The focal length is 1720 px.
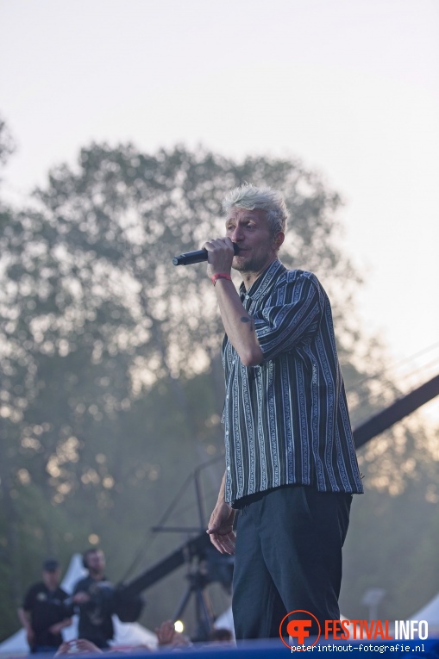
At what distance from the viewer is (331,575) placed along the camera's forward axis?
4.85 meters

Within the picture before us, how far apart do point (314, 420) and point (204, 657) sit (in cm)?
239

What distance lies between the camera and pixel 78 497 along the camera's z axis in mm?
67408

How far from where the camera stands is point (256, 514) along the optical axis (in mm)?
5004

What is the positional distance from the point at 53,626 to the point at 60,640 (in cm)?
38

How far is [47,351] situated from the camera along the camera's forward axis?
5897 centimetres

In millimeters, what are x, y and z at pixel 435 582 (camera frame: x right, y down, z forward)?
(8590, 10102, 68587)

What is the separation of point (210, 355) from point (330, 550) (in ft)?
138

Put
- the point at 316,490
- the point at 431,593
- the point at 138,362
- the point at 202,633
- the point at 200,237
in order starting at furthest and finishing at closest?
the point at 431,593, the point at 138,362, the point at 200,237, the point at 202,633, the point at 316,490

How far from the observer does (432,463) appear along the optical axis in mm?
72560

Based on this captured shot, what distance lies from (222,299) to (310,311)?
268mm

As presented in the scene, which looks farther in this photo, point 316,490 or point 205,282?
point 205,282

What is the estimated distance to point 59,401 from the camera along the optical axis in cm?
6139

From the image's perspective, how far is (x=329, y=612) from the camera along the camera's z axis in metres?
4.72

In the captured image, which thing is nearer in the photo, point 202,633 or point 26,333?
point 202,633

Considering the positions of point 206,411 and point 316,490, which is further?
point 206,411

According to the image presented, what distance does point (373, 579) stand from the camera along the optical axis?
71.1 m

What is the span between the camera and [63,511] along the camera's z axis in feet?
199

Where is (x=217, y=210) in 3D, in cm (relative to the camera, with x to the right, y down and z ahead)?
(-5, -313, 4531)

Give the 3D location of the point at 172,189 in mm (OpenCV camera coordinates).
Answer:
(-1264, -3723, 45870)

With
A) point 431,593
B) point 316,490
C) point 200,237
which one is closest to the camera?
point 316,490

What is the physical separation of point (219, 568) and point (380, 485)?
164 feet

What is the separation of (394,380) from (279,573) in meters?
15.5
